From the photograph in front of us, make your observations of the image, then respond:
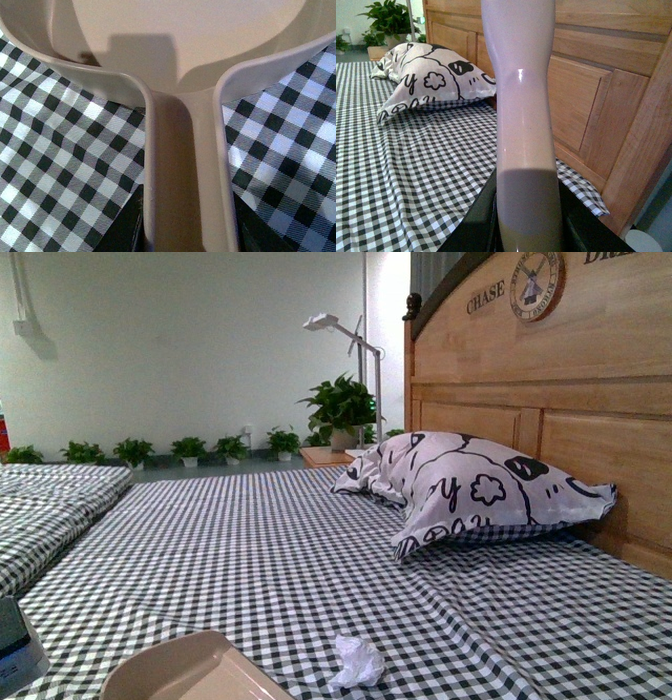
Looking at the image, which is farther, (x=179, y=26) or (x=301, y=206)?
(x=179, y=26)

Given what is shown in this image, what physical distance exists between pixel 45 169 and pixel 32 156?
0.047 feet

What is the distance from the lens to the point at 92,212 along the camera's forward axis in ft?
0.542

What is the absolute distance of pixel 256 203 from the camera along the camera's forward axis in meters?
0.153

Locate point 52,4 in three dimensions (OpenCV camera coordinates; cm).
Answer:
(-8.3, -8.7, 19.3)

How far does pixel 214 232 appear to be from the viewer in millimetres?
82

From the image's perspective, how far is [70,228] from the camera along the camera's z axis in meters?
0.165

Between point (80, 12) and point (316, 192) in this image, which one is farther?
point (80, 12)

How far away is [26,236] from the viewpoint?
0.167m

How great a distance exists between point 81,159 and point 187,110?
9.5 centimetres

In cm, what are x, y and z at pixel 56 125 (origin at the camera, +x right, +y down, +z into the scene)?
(-7.8, 0.0, 18.5)

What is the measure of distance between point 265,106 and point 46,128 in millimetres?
148

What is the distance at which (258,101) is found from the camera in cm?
17.1

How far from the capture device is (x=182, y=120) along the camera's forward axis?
11.4 centimetres

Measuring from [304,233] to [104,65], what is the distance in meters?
0.155

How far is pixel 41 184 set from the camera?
17.6 cm

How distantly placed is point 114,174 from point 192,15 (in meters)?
0.119

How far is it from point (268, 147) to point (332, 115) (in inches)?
1.66

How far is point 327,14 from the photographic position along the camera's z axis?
6.14 inches

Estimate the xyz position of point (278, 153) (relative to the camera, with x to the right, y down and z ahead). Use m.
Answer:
(0.065, 0.017, 0.159)
